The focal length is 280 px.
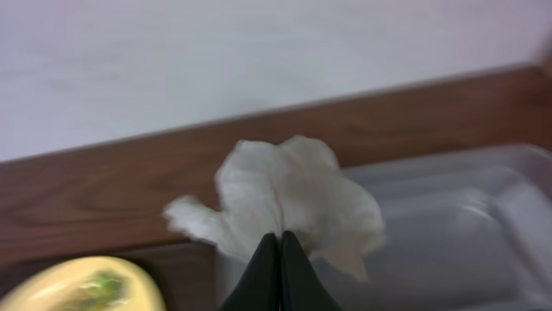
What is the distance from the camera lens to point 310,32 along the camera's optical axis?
385 millimetres

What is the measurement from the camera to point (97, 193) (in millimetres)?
396

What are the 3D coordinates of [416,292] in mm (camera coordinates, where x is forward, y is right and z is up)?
(292, 150, -145)

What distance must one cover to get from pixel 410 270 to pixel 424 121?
0.247 meters

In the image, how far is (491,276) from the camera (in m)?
0.297

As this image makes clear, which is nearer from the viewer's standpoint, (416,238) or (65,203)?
(416,238)

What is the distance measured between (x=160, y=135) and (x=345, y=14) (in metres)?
0.334

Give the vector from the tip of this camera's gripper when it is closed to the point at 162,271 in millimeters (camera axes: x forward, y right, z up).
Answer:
(226, -128, -100)

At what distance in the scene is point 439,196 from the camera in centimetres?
33.4

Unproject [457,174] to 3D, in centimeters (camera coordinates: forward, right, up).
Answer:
(30.2, 20.0, -2.2)

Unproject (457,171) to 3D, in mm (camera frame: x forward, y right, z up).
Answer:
(300, 199, -19)

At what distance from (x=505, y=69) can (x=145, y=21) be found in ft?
2.014

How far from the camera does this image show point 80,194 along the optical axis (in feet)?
1.300

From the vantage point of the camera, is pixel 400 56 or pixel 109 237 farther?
pixel 400 56

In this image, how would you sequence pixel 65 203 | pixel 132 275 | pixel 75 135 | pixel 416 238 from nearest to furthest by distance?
pixel 132 275 < pixel 416 238 < pixel 65 203 < pixel 75 135

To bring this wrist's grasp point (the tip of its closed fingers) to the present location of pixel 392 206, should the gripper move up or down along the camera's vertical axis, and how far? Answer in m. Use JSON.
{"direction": "down", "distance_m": 0.028}

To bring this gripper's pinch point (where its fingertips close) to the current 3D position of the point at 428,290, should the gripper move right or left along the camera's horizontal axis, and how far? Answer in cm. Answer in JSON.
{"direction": "right", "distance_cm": 16.3}

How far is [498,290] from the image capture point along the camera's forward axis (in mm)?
289

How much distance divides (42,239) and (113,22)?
287 mm

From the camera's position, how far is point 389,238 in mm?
329

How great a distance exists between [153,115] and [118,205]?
0.143 meters

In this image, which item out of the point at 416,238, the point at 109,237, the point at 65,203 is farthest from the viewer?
the point at 65,203

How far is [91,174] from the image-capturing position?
41.7 cm

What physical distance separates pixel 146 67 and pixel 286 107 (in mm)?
223

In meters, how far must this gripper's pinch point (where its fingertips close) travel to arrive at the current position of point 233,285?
0.243

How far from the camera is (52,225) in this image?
0.367 m
